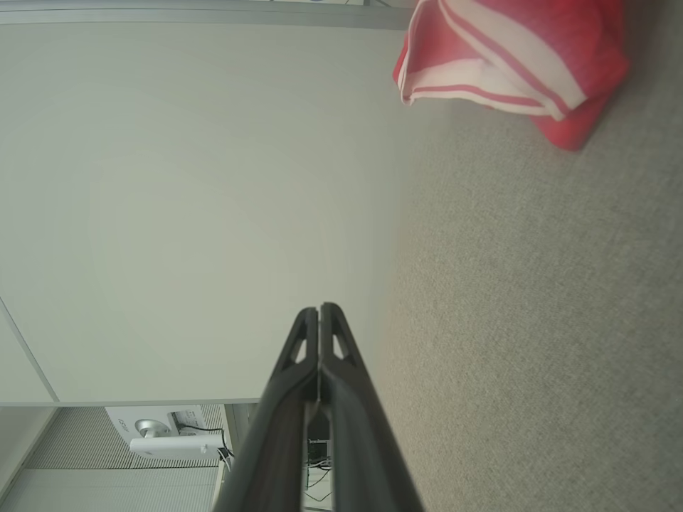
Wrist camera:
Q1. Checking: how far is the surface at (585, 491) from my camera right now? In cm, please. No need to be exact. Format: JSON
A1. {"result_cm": 16}

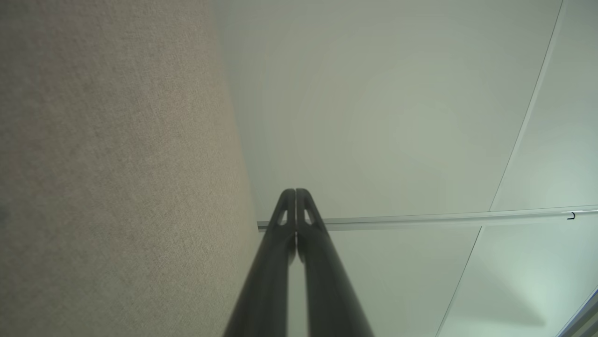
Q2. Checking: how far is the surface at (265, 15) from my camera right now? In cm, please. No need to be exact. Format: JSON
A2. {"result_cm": 55}

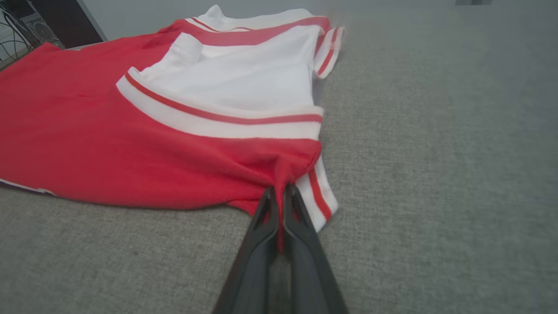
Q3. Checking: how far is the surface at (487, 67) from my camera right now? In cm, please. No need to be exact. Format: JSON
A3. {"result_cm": 14}

